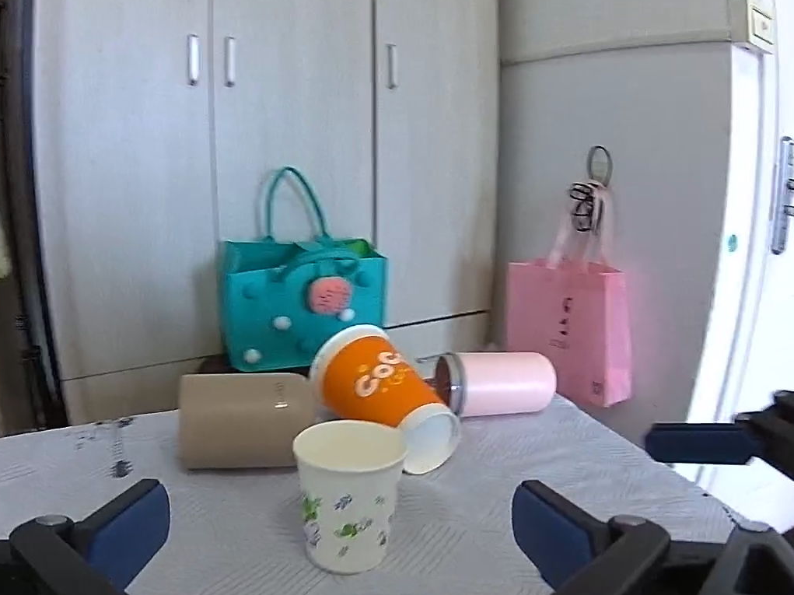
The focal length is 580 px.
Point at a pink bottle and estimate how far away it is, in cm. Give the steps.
Pixel: (472, 381)
Endpoints: (493, 352), (494, 415)
Apparent size = sqrt((494 - 493)^2 + (415 - 352)^2) = 63 px
True size ≈ 6.1 cm
Distance from the camera = focal length * true size / apparent size = 580 * 6.1 / 63 = 56.2 cm
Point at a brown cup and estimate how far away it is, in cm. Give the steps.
Pixel: (239, 420)
Endpoints: (179, 422), (315, 419)
Apparent size = sqrt((315 - 179)^2 + (422 - 419)^2) = 136 px
True size ≈ 10.5 cm
Distance from the camera = focal length * true size / apparent size = 580 * 10.5 / 136 = 44.8 cm
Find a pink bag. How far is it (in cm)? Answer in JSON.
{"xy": [567, 311], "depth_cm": 113.2}
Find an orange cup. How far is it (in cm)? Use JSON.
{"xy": [359, 378], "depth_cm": 49.8}
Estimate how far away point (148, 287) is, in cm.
110.3
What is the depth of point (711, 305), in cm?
85.5
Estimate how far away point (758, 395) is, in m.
0.98
